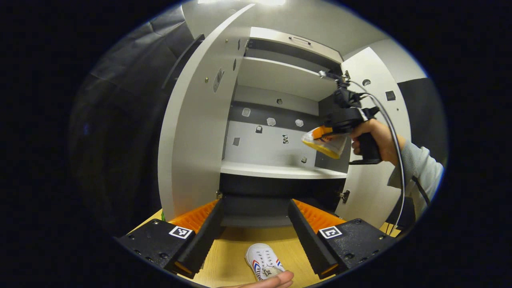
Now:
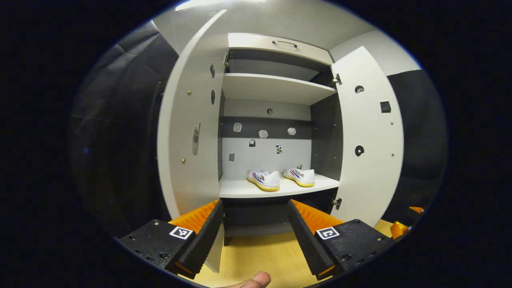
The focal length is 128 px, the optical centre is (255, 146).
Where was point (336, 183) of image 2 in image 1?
[343, 174]
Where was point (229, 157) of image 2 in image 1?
[233, 140]
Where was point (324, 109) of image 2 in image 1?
[332, 103]
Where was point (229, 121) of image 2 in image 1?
[239, 105]
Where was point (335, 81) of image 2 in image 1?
[344, 76]
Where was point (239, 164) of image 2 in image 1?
[243, 149]
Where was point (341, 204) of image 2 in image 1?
[349, 197]
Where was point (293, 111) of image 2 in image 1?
[302, 105]
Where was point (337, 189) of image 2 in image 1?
[344, 180]
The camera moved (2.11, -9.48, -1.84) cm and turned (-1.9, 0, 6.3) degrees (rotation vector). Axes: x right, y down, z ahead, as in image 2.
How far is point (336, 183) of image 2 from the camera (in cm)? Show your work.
Match in image 1: (343, 174)
Lens distortion: too large to triangulate
Estimated depth ≈ 39.5 cm
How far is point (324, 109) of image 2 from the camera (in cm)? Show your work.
Match in image 1: (332, 103)
Lens distortion: too large to triangulate
Estimated depth ≈ 51.6 cm
